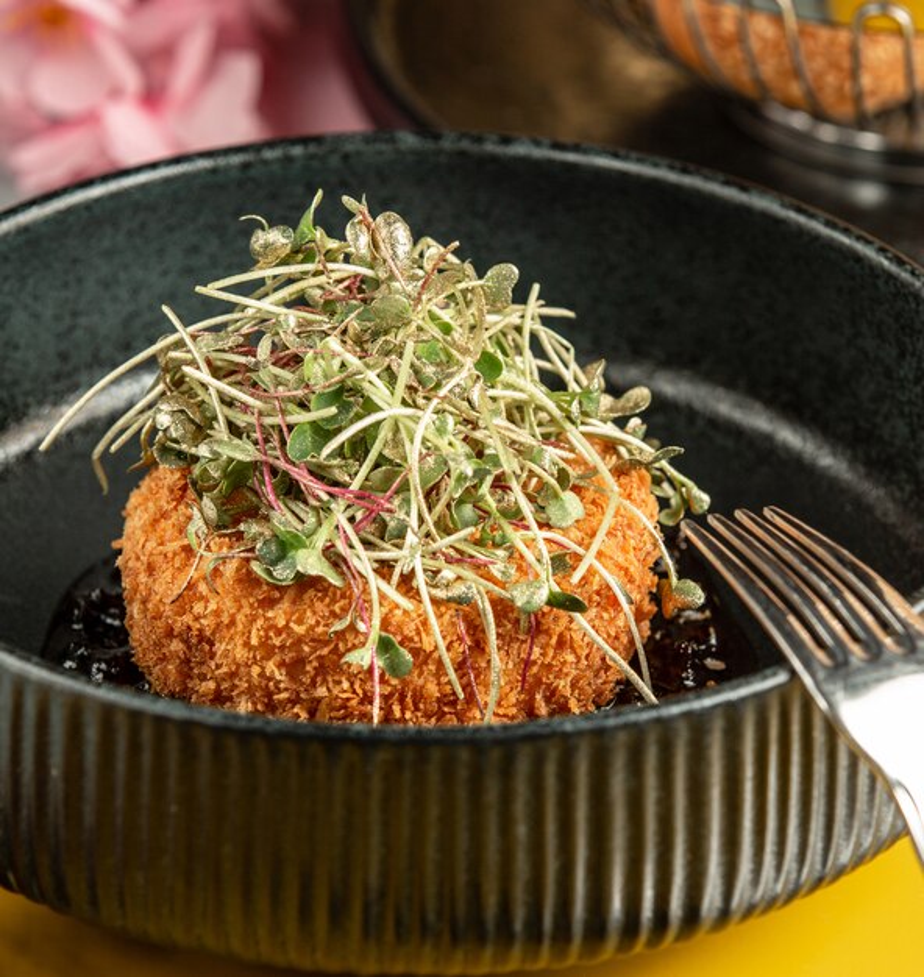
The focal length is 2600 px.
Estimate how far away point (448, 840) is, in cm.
30.9
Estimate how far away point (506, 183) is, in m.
0.44
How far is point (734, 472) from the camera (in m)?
0.43
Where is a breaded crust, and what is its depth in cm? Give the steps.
Pixel: (302, 614)
Edge pixels: (128, 618), (643, 637)
Size in the image = sqrt((643 - 128)^2 + (637 - 618)^2) = 515 px
True size ≈ 7.1 cm
Distance = focal length * true size / size in the image = 2600 * 7.1 / 515 = 35.8 cm
